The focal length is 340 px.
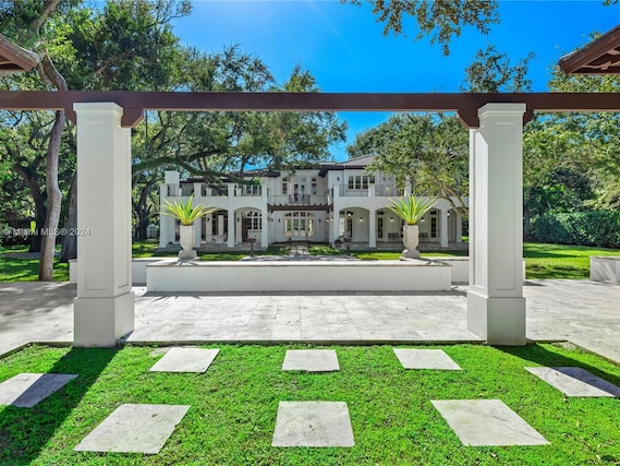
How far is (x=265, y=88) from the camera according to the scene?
53.7 ft

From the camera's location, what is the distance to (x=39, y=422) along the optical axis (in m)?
2.79

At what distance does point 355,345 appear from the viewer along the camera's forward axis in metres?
4.83

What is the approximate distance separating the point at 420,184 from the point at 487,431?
567 inches

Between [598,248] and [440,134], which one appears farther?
[598,248]

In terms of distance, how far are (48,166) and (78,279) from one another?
926 centimetres

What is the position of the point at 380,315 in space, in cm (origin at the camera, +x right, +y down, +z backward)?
(130, 152, -636)

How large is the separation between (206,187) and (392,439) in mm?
23315

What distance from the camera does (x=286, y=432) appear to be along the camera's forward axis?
2724 millimetres

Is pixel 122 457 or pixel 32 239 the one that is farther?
pixel 32 239

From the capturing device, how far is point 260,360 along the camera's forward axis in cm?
419

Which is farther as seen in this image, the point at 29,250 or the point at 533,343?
the point at 29,250

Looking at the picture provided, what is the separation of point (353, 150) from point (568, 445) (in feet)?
132

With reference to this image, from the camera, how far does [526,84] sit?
14.2 meters

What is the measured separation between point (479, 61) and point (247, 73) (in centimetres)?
1008

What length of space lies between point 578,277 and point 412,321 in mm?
9332

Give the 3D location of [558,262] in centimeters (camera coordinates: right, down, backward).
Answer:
(1149, 136, -1626)

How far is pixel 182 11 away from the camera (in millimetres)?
14392

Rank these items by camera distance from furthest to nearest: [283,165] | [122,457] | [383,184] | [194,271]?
1. [383,184]
2. [283,165]
3. [194,271]
4. [122,457]

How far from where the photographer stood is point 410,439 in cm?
267

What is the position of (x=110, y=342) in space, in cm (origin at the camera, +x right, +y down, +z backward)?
(-271, 148, -458)

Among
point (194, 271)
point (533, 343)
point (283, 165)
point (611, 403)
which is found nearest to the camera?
point (611, 403)

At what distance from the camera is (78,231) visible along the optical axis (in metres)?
4.58
